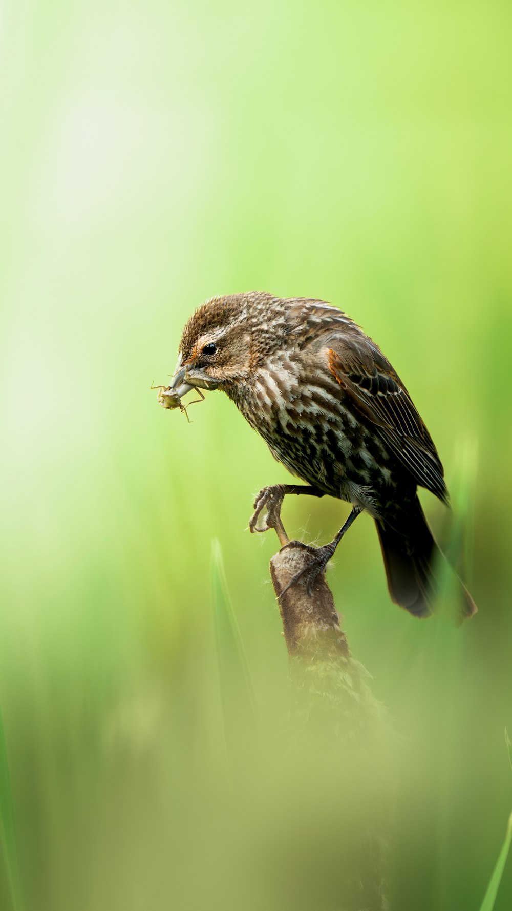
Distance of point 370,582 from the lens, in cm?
Roughly 44.9 cm
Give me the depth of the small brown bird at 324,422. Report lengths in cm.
Roughly 40.2 cm
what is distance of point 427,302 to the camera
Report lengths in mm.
Roughly 457 mm
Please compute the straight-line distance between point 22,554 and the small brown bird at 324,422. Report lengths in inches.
Roughly 5.5 in
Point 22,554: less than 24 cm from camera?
No
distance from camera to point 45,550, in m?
Roughly 0.423 m
